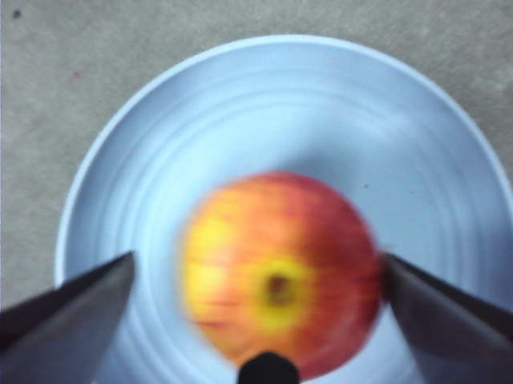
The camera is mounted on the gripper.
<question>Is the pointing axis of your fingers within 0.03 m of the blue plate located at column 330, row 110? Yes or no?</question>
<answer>No.</answer>
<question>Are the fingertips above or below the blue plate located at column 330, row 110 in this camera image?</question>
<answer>Below.</answer>
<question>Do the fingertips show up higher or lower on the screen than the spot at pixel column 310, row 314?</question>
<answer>Higher.</answer>
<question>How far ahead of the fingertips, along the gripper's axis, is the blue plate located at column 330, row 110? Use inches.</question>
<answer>2.7 in.</answer>
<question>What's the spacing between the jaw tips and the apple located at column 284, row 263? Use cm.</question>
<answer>2.8 cm.</answer>
